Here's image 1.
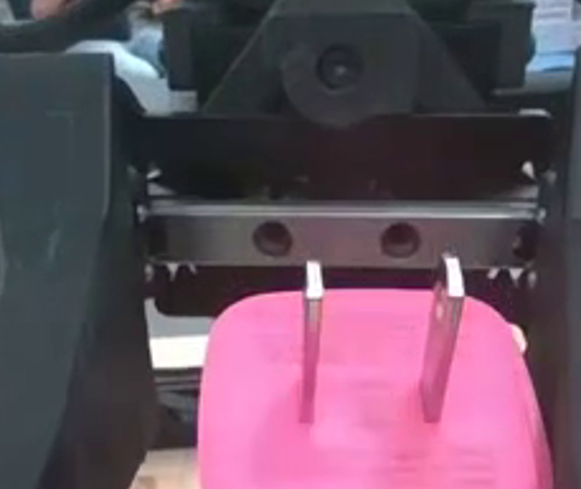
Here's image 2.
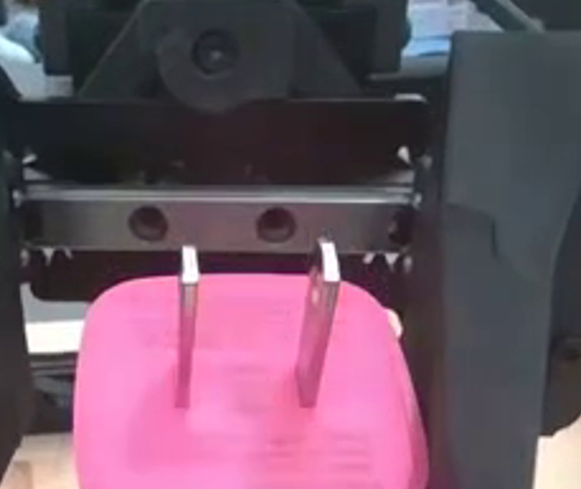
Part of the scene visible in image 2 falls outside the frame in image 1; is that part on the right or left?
Right
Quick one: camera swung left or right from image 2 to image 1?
Left
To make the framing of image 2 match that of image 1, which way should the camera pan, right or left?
Left
